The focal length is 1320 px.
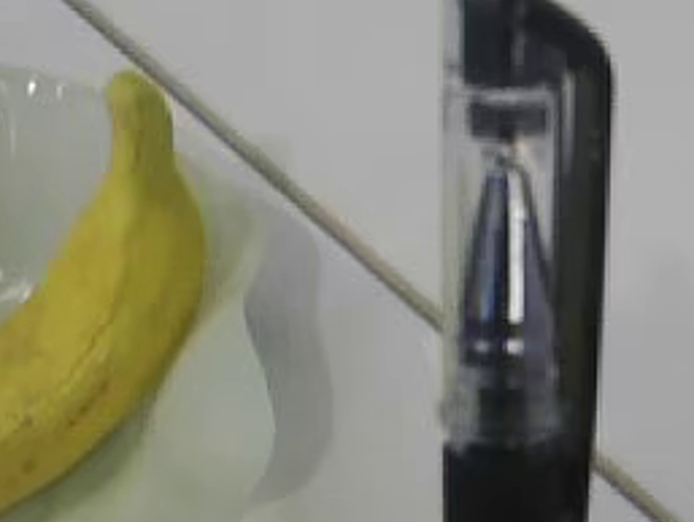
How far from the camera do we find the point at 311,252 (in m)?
0.430

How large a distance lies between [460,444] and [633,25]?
0.404 metres

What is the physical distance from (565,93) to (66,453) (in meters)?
0.286

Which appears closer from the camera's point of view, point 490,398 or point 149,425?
point 490,398

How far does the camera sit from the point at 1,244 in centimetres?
41.4

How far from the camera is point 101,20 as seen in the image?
0.505m

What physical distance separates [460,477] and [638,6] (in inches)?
16.25

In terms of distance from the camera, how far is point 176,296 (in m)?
0.361

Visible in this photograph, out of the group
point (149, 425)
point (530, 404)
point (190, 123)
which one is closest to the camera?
point (530, 404)

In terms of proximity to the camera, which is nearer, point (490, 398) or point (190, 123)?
point (490, 398)

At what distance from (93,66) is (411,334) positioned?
0.162 metres

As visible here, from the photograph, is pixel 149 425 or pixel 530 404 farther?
pixel 149 425

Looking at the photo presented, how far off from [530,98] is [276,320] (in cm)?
31.5

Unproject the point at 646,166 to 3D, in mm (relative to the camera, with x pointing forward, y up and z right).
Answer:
(444, 32, 102)

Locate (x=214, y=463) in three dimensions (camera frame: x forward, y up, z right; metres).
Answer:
(0.341, -0.052, -0.033)

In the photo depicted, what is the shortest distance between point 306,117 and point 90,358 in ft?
0.470

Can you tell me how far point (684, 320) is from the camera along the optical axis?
40.4 cm

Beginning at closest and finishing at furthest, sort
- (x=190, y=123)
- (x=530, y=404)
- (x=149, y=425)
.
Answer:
1. (x=530, y=404)
2. (x=149, y=425)
3. (x=190, y=123)

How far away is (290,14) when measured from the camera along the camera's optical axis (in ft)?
1.642

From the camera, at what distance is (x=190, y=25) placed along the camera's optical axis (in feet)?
1.642

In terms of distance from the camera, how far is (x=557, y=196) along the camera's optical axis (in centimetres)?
10.5

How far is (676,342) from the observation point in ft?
1.309

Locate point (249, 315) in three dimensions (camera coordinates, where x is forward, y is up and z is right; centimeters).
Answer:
(41.7, -1.7, -3.0)
